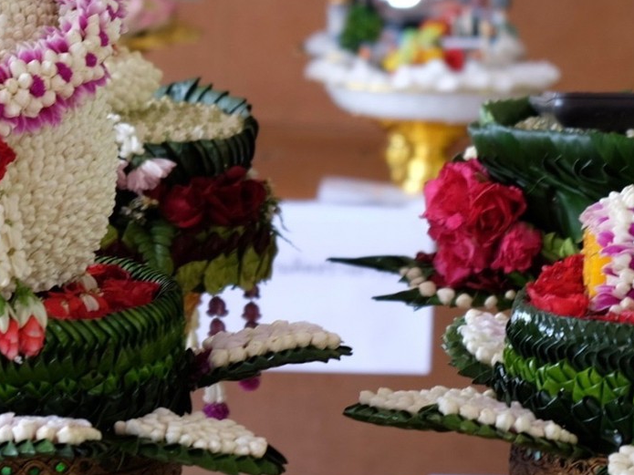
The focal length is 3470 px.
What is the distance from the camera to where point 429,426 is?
2115 millimetres

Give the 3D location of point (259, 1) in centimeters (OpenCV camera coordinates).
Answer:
(-14, -57, 843)

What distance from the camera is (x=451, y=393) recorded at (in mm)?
2156

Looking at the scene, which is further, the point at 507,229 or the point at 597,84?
the point at 597,84

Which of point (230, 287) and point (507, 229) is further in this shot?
point (230, 287)

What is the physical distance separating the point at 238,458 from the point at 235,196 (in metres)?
0.86

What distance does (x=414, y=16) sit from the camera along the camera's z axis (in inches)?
213

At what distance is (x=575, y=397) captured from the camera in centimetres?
211

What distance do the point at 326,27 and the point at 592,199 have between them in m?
6.03

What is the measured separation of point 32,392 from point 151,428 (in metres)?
0.07

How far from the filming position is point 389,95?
5081mm

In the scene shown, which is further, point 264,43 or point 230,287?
point 264,43

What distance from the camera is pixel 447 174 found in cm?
259

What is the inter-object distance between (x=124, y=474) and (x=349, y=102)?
312 cm

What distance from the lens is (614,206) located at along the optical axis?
215cm

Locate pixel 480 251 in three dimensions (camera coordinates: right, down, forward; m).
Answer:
(0.12, 0.01, 2.54)

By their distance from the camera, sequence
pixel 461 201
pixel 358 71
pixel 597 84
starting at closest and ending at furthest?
pixel 461 201
pixel 358 71
pixel 597 84

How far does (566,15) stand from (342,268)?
13.8 ft

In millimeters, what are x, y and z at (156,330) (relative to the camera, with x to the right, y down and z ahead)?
(-99, 57, 2144)

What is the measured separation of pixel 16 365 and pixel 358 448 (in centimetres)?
376

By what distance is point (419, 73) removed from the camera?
5055mm

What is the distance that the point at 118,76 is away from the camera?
2.88m

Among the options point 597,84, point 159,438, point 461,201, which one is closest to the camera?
point 159,438
